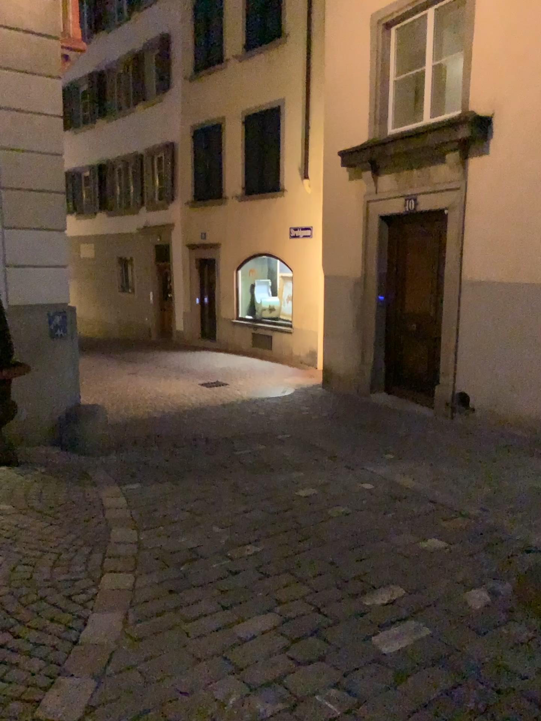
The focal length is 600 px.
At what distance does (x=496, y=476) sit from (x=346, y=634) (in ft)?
8.34

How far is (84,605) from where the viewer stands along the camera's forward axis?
2.62m

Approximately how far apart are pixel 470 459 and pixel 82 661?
11.9 ft

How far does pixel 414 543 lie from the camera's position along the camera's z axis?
3.33 metres

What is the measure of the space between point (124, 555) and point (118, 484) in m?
1.25

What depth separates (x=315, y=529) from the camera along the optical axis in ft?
11.7

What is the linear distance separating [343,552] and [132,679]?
1401 millimetres

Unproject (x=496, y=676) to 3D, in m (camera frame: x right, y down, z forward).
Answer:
(0.81, 1.16, 2.15)

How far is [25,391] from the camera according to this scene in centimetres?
478

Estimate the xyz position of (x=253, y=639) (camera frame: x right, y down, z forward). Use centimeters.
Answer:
(-6, 114, 239)

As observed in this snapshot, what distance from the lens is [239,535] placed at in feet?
11.4

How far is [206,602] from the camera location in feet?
8.81

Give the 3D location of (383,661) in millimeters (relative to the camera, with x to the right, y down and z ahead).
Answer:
(425, 1155, 2232)

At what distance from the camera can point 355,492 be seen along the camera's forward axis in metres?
4.19

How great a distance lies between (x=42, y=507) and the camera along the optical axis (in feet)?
12.4

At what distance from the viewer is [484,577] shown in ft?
9.61
